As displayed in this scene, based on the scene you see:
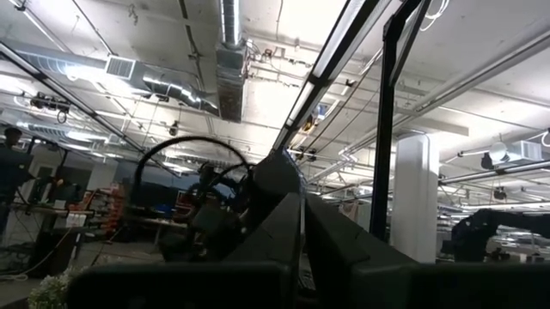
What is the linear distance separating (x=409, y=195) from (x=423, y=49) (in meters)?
1.87

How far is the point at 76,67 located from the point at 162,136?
6.350 ft

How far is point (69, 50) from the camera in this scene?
3.11 metres

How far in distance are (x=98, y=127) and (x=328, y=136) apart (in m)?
3.75

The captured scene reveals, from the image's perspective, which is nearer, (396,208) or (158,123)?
(396,208)

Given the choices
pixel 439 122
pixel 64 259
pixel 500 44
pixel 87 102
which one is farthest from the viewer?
pixel 87 102

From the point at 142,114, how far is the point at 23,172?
1793 millimetres

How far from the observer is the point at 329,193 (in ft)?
15.56

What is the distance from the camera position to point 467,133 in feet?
11.44

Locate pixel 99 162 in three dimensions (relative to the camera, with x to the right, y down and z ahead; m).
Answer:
(-2.870, 0.090, 4.450)

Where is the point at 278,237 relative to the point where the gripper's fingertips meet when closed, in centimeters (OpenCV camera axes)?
(-1.0, 0.1, -4.0)

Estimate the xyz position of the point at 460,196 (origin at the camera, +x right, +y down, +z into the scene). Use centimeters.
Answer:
(310.6, 66.5, 469.4)

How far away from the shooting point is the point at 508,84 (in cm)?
268.4

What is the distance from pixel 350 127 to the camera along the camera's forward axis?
12.640 feet

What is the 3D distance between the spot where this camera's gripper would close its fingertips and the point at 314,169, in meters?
4.74

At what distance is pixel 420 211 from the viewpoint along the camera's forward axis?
3402 mm

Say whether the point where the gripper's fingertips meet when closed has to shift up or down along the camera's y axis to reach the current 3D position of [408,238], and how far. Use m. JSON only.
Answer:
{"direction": "down", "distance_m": 0.997}

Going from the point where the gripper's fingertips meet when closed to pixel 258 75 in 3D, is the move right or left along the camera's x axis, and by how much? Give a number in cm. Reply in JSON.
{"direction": "left", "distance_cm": 22.1}

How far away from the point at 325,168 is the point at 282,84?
2098mm

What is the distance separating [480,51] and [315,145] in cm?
260.4

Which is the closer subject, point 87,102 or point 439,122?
point 439,122

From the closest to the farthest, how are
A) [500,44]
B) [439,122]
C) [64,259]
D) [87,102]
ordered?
[500,44] < [64,259] < [439,122] < [87,102]

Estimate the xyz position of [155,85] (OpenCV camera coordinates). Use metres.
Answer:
(-1.339, -0.791, 3.055)

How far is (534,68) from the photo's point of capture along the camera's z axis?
244.3 centimetres

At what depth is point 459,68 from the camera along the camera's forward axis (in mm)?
2567

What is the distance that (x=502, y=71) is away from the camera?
7.649 ft
